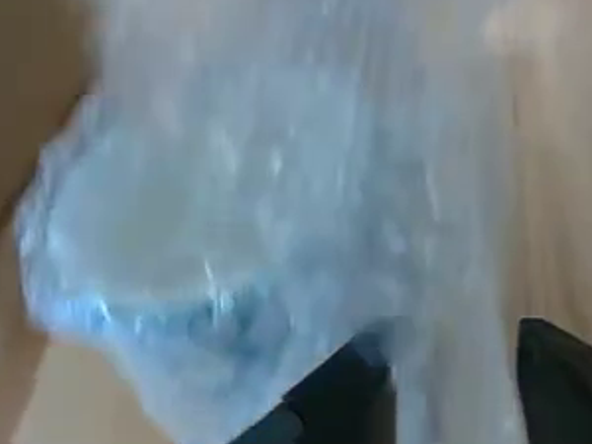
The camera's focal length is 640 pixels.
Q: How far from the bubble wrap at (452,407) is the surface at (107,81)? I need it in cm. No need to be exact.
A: 29
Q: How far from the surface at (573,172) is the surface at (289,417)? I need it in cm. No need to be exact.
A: 22
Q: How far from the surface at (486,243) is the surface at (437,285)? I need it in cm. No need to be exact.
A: 3
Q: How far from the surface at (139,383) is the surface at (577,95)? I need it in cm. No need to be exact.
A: 22
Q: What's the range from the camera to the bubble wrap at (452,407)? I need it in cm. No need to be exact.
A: 20
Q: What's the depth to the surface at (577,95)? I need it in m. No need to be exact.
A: 0.27
